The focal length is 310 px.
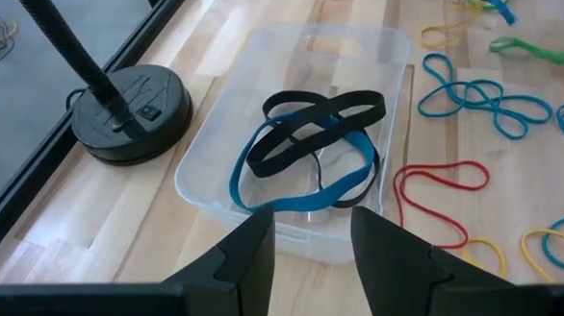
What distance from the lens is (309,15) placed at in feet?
1.423

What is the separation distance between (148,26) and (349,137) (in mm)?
344

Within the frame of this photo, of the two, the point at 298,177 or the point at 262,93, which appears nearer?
the point at 298,177

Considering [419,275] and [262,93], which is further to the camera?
[262,93]

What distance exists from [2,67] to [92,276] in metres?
2.611

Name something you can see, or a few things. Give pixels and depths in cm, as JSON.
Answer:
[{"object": "bin", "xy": [211, 147], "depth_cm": 32.9}]

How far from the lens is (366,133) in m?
0.284

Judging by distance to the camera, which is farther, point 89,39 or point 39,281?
point 89,39

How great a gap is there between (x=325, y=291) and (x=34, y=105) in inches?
87.55

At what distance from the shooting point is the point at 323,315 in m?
0.221

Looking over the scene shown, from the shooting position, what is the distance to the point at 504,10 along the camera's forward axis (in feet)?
1.202

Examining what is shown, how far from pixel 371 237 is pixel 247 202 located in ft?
0.672

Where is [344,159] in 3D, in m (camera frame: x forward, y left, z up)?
(0.290, -0.058, -0.002)

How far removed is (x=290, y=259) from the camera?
0.815 ft

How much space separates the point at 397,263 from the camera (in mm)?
71

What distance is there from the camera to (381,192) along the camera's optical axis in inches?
10.23

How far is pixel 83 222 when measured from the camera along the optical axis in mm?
298

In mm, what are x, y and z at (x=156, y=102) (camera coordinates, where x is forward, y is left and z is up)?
(334, 134, 59)
